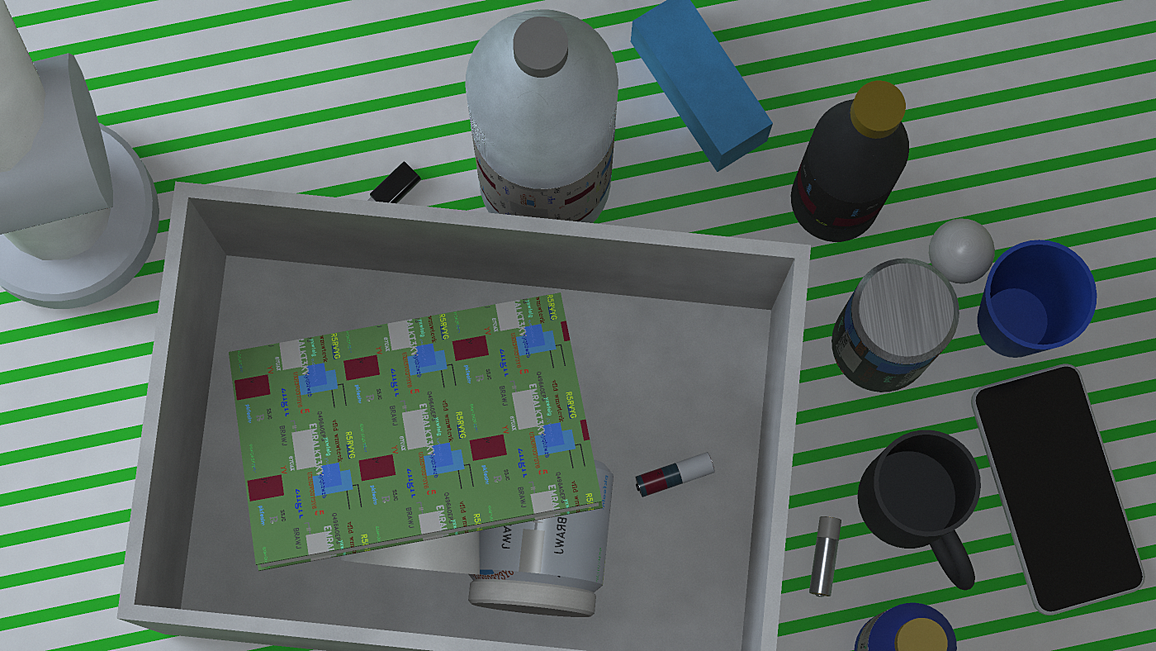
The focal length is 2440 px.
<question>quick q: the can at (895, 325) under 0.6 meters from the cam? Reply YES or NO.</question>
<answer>NO</answer>
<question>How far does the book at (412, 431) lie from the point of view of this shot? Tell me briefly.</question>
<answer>Close to 1.45 meters.</answer>
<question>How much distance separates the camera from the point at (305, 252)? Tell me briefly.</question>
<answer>About 1.58 meters.</answer>
